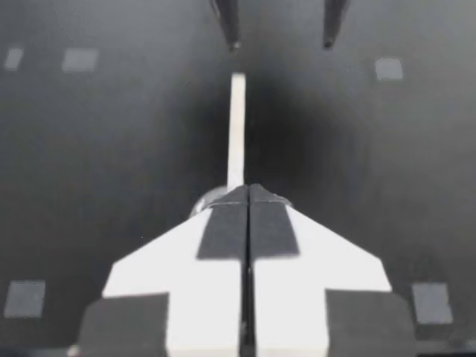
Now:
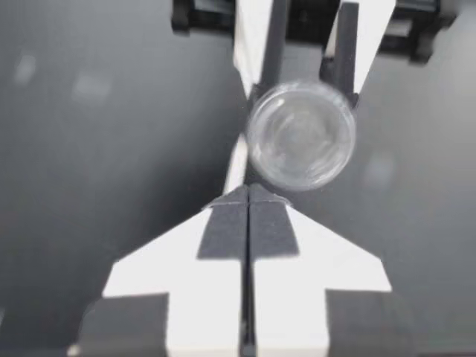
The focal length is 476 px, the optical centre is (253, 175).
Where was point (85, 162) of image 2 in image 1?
[88, 132]
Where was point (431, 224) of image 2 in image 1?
[452, 117]
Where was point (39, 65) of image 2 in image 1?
[24, 45]
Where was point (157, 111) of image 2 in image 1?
[147, 63]
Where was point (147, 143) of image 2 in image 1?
[144, 99]
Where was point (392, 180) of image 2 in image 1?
[403, 78]
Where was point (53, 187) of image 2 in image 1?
[63, 164]
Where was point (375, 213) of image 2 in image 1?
[389, 118]
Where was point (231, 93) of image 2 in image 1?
[219, 25]
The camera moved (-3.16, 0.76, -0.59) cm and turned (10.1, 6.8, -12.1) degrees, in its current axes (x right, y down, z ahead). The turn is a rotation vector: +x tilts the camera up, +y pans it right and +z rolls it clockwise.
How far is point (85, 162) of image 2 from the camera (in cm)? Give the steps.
Match in image 1: (88, 132)
Lens distortion: small
Corrected for the turn = (88, 132) rotated by (-10.1, -6.8, 12.1) degrees = (28, 174)
Shift in x = 28 − 85 = -57 px
Pixels from centre = 28 − 253 = -225 px
Depth = (focal length × move right − pixels from centre × move ahead) ÷ shift = (476 × (-3.16) − (-225) × (-0.59)) ÷ (-57) = (-1504.16 − 132.75) ÷ (-57) = -1636.91 ÷ (-57) = 28.7 cm
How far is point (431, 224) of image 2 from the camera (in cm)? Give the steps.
Match in image 1: (452, 117)
Lens distortion: small
Corrected for the turn = (452, 117) rotated by (-10.1, -6.8, 12.1) degrees = (388, 237)
Shift in x = 388 − 431 = -43 px
Pixels from centre = 388 − 253 = 135 px
Depth = (focal length × move right − pixels from centre × move ahead) ÷ shift = (476 × (-3.16) − 135 × (-0.59)) ÷ (-43) = (-1504.16 − (-79.65)) ÷ (-43) = -1424.51 ÷ (-43) = 33.1 cm
